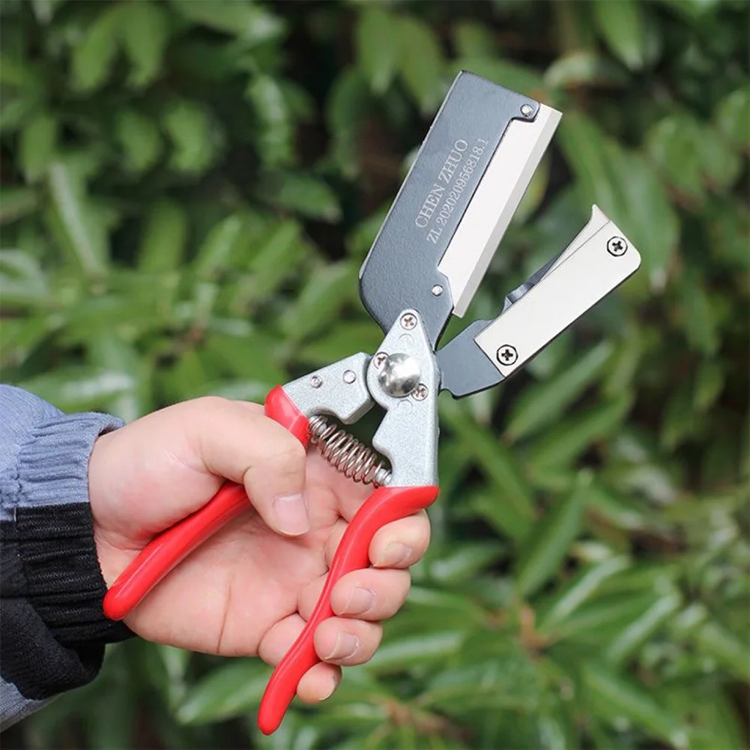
1. Need depth of the grafting shear at pixel x=415, y=324 from the camera.
[A] 100 centimetres [B] 56 centimetres [C] 32 centimetres
B
2. Estimate the physical length of the coil spring at pixel x=347, y=453 from the picture.
[A] 3 centimetres [B] 7 centimetres
A
3. Next: overall length of the grafting shear at pixel x=415, y=324.
[A] 43 centimetres [B] 79 centimetres [C] 144 centimetres [D] 23 centimetres
D
